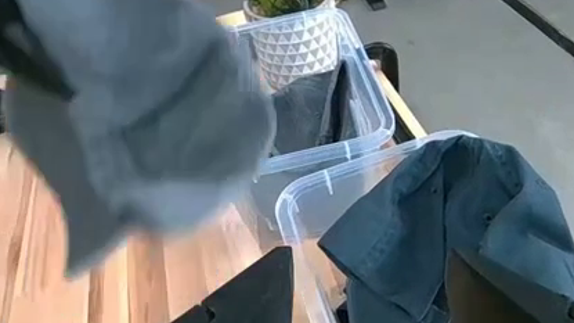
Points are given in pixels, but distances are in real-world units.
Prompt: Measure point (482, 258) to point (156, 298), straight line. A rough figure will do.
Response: 47 centimetres

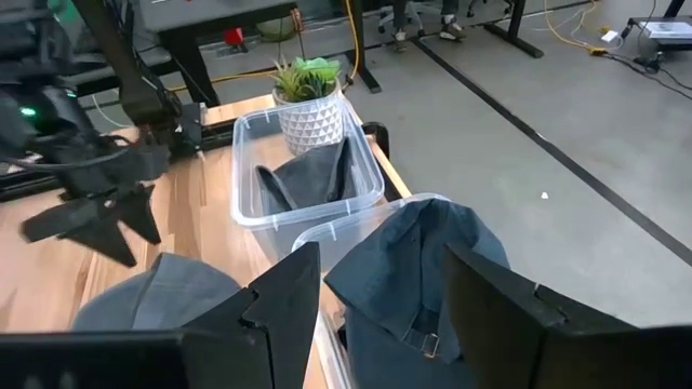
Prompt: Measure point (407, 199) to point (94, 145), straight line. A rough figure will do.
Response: 34 centimetres

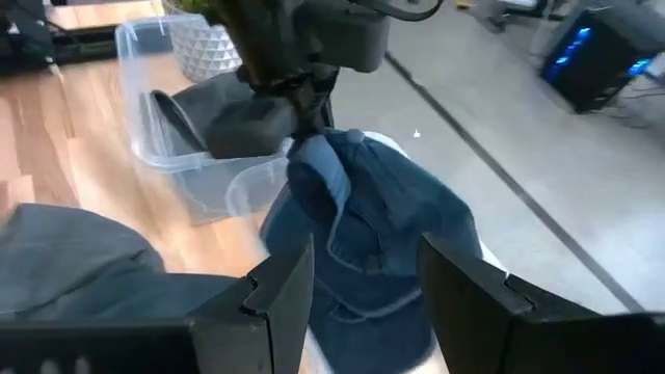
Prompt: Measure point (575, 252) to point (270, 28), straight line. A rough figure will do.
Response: 182 centimetres

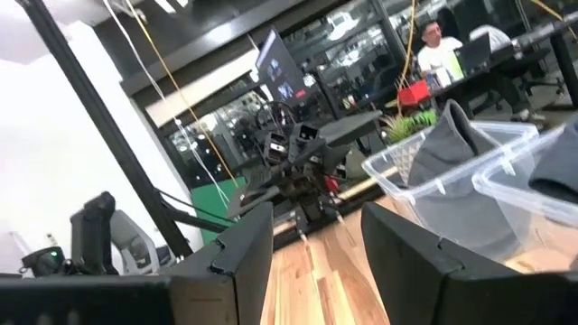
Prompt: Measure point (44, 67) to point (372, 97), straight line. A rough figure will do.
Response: 376 centimetres

